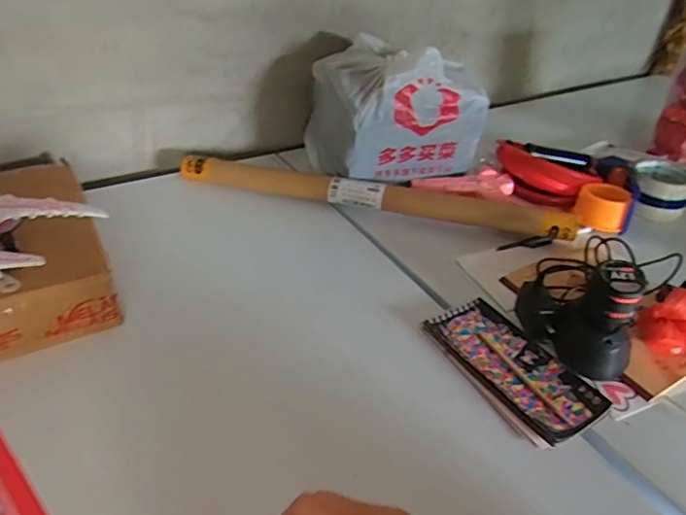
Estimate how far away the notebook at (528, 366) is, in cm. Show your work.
Edge pixels: (438, 315), (583, 431)
Actual size ≈ 18.7 cm
Size in the image = √((583 − 438)² + (431 − 315)²) = 186 px
Focal length ≈ 550 px
Distance from the camera = focal length × actual size / size in the image = 550 × 18.7 / 186 = 55.3 cm
